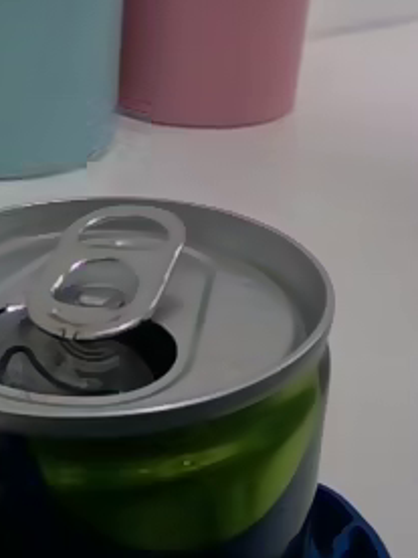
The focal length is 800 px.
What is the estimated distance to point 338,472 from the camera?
0.865ft

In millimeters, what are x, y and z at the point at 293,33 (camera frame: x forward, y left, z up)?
(544, -58, 168)

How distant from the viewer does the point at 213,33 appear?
50.8 centimetres

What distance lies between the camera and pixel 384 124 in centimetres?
57.8

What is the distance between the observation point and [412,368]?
0.318m

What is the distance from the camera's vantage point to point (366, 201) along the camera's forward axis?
0.457 metres

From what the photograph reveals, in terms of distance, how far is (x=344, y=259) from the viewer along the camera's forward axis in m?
0.393

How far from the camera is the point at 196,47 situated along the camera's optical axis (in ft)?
1.678

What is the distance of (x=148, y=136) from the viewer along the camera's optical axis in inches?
20.65

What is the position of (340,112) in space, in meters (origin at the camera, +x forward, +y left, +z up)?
(0.595, -0.096, 0.124)

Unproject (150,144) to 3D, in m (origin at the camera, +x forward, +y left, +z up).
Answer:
(0.510, 0.038, 0.087)

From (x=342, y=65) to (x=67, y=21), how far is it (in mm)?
354

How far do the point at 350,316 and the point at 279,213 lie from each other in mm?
103

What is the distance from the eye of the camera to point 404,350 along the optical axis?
12.96 inches
